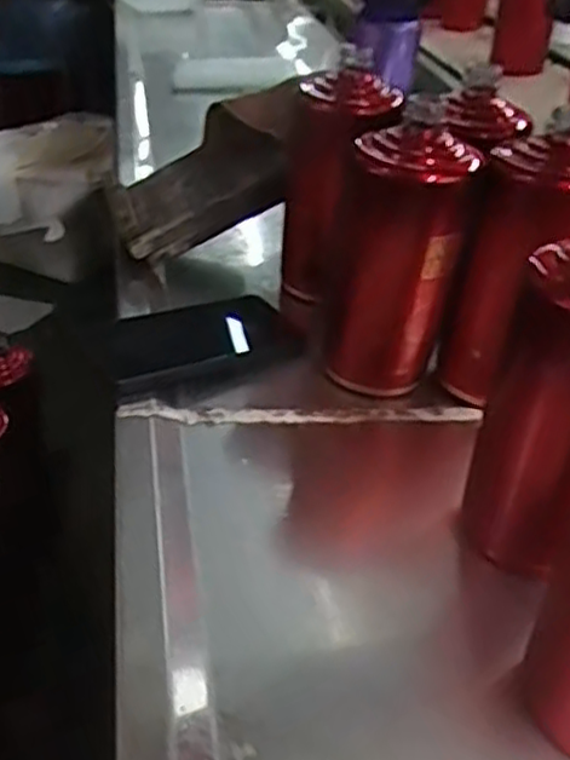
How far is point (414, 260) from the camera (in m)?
0.53
